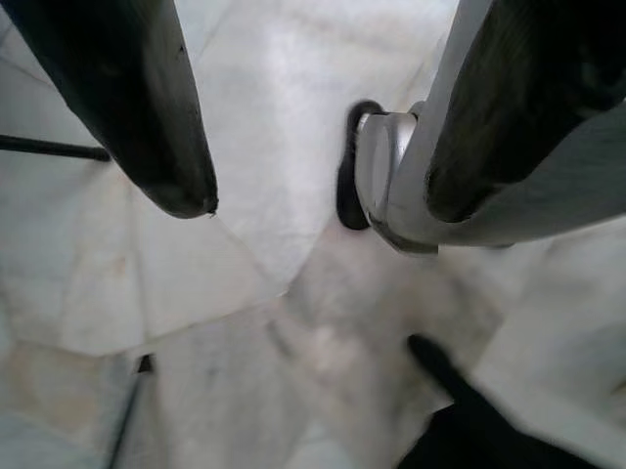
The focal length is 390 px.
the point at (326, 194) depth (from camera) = 23.9 inches.
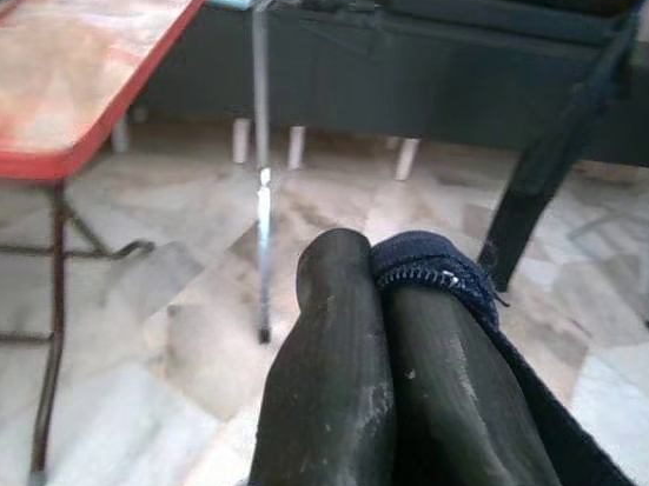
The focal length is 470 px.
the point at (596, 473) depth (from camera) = 2.9 inches.
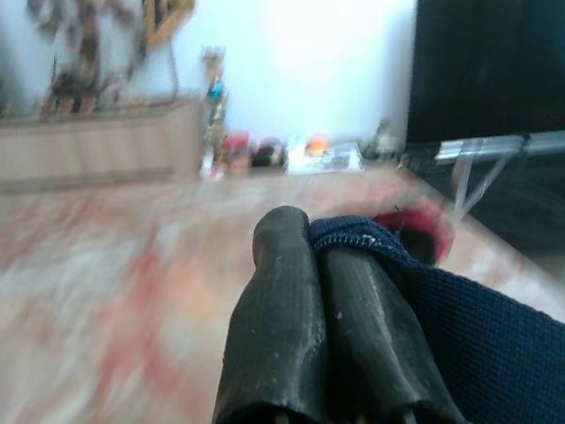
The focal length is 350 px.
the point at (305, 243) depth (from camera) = 3.0 inches.
